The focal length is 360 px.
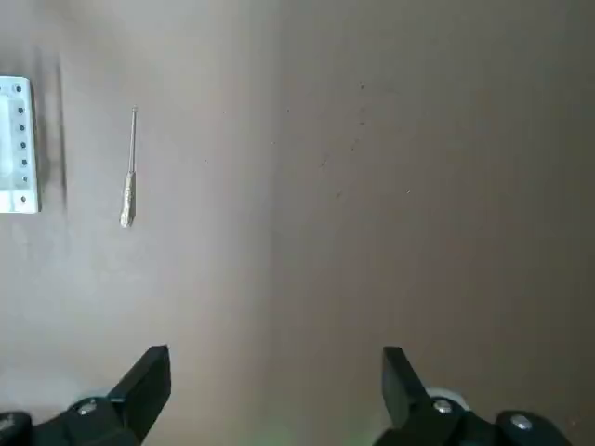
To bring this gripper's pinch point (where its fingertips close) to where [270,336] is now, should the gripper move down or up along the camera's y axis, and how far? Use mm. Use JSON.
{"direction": "down", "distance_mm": 142}

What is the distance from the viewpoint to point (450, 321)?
23.96 inches

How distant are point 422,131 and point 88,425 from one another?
569 millimetres

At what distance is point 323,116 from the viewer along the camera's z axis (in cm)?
56.7

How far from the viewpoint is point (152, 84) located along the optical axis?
57.1 centimetres

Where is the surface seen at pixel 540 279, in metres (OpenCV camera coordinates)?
(0.400, 0.091, 0.590)

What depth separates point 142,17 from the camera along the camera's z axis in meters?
0.56

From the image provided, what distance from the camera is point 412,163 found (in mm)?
572

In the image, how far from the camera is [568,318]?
0.60 m

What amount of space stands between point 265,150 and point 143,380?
1.619 ft

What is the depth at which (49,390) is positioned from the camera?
66.5 centimetres

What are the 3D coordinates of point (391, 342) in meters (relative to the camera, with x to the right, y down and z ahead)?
(0.160, 0.204, 0.620)

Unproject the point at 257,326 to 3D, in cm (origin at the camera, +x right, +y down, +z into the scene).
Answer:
(-7.1, 17.8, 62.6)

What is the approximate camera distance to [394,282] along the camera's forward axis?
0.60m

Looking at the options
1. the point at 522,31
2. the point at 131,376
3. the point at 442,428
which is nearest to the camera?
the point at 442,428

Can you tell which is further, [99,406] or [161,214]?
[161,214]

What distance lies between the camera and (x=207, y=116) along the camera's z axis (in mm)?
575

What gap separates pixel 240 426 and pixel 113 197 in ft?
1.54

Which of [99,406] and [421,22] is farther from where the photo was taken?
[421,22]

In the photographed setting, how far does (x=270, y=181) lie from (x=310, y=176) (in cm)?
6.7

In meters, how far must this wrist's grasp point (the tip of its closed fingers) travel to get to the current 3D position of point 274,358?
0.51

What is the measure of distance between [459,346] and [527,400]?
15.8 cm

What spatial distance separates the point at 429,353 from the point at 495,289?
15.4cm

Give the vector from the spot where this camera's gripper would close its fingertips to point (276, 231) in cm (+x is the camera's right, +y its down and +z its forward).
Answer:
(-2.8, -4.3, 44.3)

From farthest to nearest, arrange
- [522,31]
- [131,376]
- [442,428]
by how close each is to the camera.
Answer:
[522,31]
[131,376]
[442,428]

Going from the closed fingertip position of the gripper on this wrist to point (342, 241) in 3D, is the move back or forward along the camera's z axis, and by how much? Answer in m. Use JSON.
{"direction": "forward", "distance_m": 0.440}

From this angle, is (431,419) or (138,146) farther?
(138,146)
